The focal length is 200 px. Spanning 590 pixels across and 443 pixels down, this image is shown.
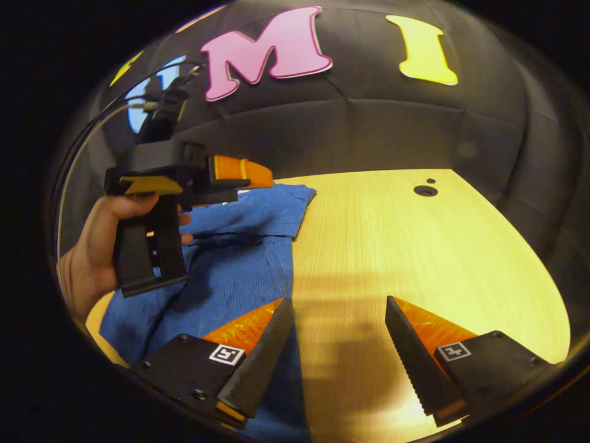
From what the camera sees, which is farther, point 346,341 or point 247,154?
point 247,154

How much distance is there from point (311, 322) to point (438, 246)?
0.206m

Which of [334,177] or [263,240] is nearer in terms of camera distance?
[263,240]

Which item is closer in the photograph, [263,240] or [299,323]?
[299,323]

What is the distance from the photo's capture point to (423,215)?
285 mm

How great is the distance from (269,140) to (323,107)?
175 mm

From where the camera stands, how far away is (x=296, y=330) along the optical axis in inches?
7.08

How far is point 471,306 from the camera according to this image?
0.428 ft

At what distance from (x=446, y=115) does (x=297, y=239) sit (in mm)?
521

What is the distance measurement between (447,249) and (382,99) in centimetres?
41.0

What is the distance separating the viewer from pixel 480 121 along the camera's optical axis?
298mm

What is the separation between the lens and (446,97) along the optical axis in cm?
29.2

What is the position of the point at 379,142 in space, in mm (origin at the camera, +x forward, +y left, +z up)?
(438, -209, 237)

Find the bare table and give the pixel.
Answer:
[432,258]

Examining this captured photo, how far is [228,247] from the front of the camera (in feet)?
1.073

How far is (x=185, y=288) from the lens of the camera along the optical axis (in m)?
0.262

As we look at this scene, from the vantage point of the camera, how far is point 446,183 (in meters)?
0.364

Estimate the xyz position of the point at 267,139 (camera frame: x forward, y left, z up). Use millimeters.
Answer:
(495, 86, 250)
